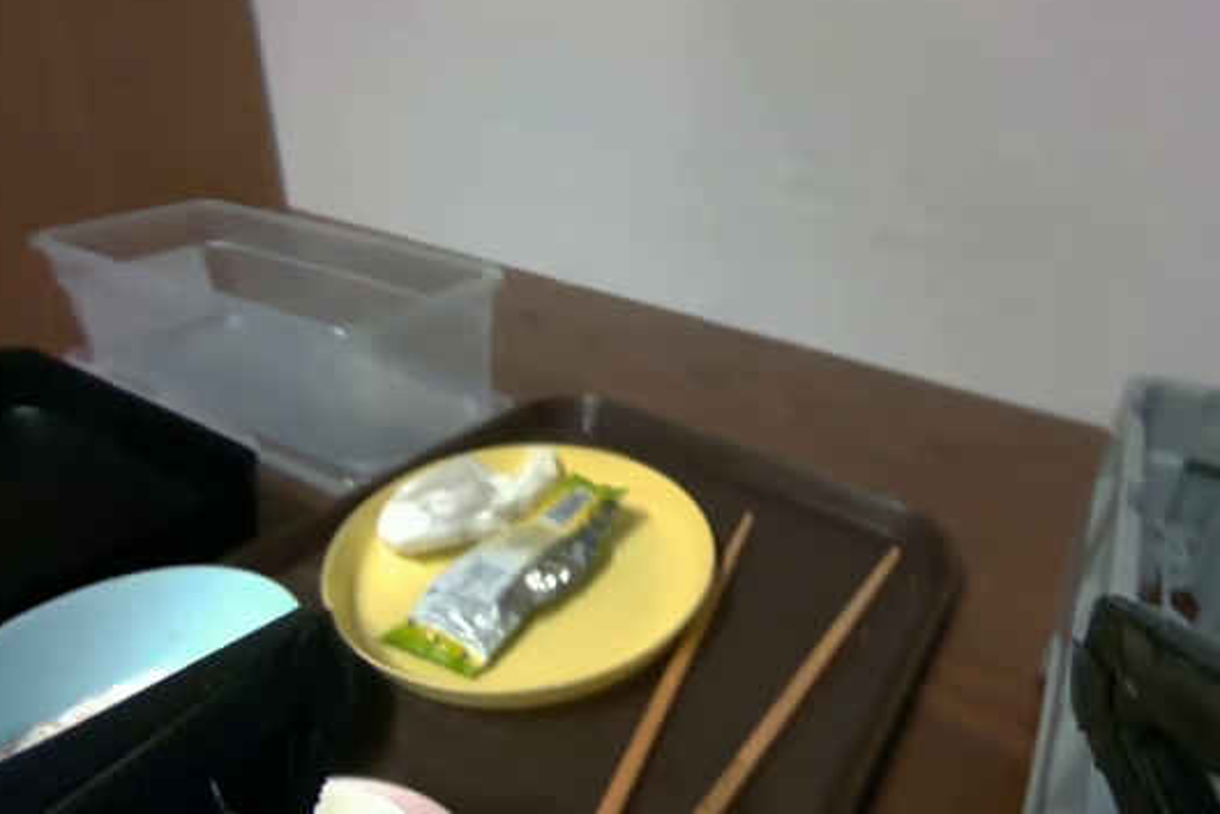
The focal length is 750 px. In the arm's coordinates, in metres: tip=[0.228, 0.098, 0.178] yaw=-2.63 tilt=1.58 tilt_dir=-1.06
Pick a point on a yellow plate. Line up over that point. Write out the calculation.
Yellow plate: pixel (603, 632)
Spot straight below the gripper: below the image
Offset right in the image ≈ -0.037 m
Offset up in the image ≈ 0.192 m
Image right, in the arm's axes = (cos(yaw), sin(yaw)) = (cos(-2.63), sin(-2.63)) = (-0.872, -0.490)
Image up, in the arm's axes = (-sin(yaw), cos(yaw)) = (0.490, -0.872)
Move = offset right * image right + offset up * image up = -0.037 * (-0.872, -0.490) + 0.192 * (0.490, -0.872) = (0.126, -0.149) m
Target = tip + move = (0.228, 0.098) + (0.126, -0.149) = (0.354, -0.051) m
Length of the move = sqrt(0.126^2 + (-0.149)^2) = 0.195 m
Lined up before moving (within 0.02 m)? 0.195 >= 0.02, so no
